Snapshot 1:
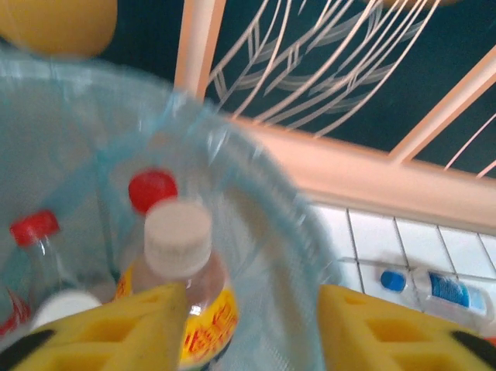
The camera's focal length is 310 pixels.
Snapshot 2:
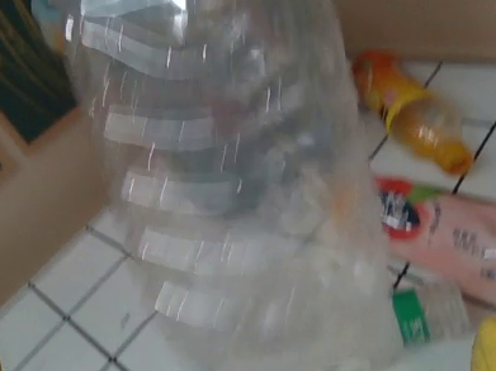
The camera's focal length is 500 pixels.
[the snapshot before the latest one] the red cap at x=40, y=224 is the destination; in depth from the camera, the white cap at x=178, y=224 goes farther
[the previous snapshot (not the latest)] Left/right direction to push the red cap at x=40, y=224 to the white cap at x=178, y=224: right.
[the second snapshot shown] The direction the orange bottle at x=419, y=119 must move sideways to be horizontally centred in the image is left.
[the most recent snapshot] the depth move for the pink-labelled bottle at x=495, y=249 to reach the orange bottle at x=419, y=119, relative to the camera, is farther
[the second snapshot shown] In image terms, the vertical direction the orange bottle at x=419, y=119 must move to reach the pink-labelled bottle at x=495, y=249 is down.
